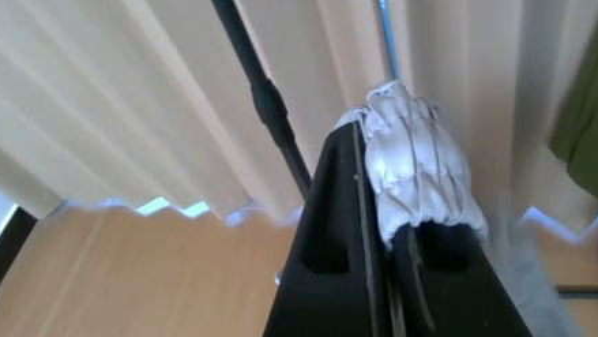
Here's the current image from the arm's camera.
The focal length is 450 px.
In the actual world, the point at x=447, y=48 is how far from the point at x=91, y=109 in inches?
approximately 31.5 inches
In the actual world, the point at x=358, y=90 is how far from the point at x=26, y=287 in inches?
approximately 53.4 inches
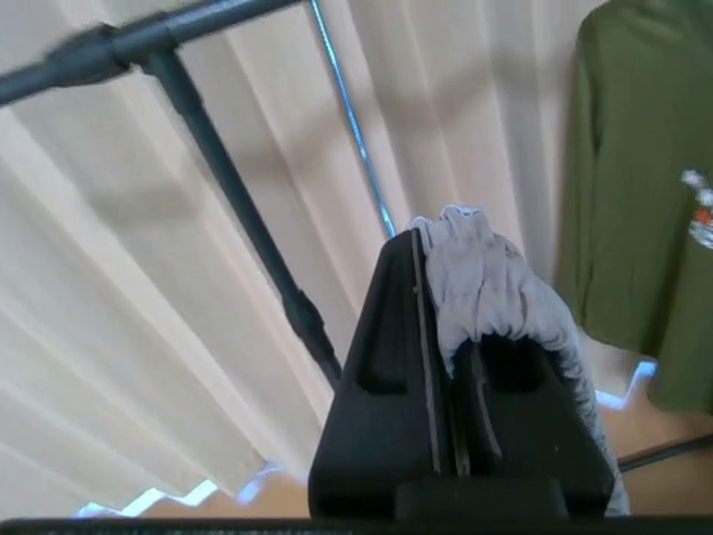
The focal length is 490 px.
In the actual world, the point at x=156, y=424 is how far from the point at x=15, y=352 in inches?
approximately 12.4 inches
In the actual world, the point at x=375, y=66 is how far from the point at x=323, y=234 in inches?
approximately 10.6 inches
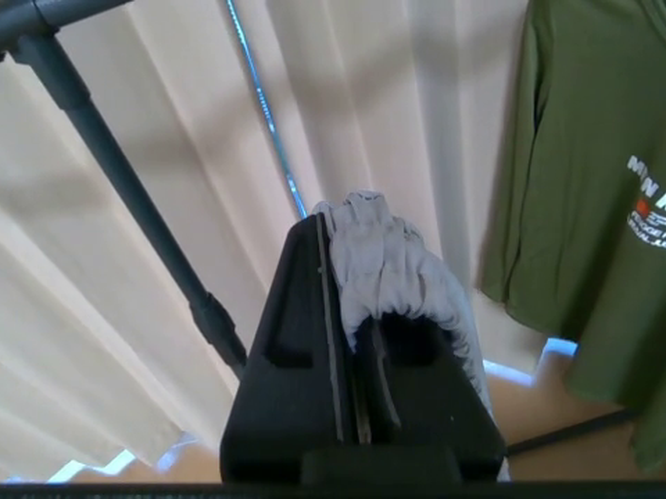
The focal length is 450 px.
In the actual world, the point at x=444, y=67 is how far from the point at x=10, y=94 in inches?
approximately 19.1 inches
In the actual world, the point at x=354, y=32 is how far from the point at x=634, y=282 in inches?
approximately 16.3 inches
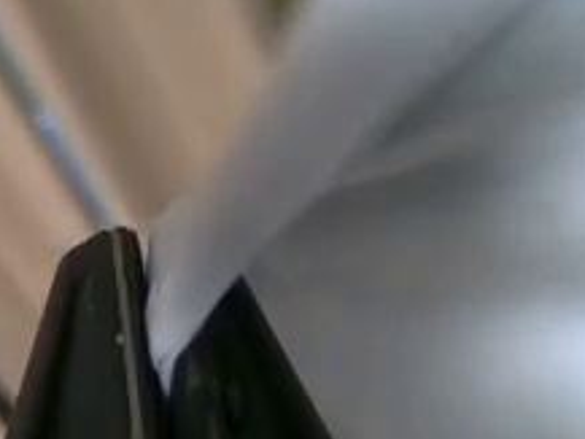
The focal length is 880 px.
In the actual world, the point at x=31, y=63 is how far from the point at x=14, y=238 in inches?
approximately 8.1 inches
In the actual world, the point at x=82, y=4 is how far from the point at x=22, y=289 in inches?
approximately 13.6 inches
